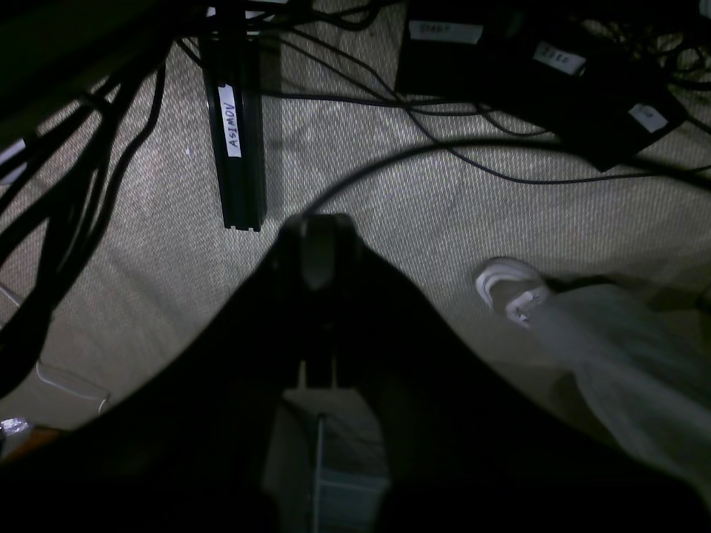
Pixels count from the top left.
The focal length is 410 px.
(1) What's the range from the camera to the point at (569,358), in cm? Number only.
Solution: 61.7
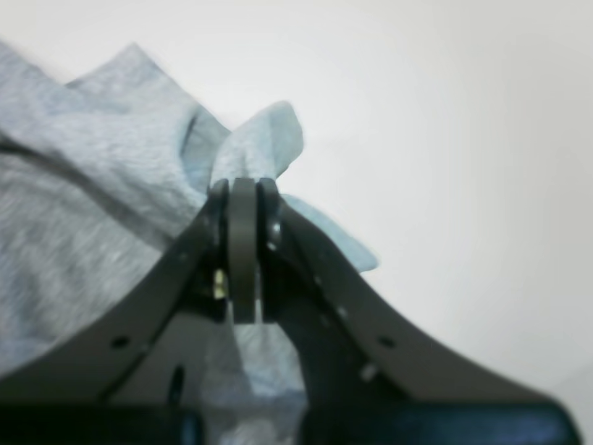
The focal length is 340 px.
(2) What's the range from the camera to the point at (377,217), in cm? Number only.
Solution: 23.3
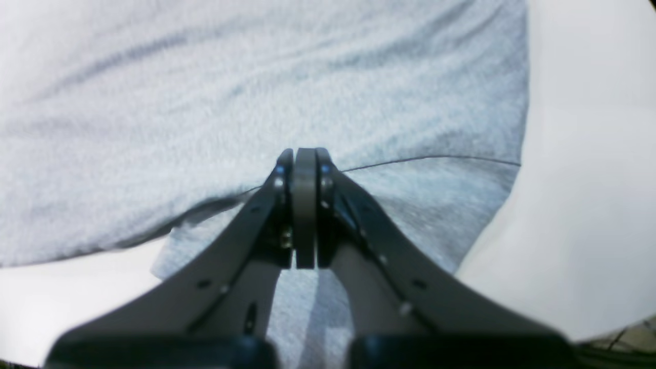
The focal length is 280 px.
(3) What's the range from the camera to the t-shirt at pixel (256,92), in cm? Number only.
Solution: 24.2
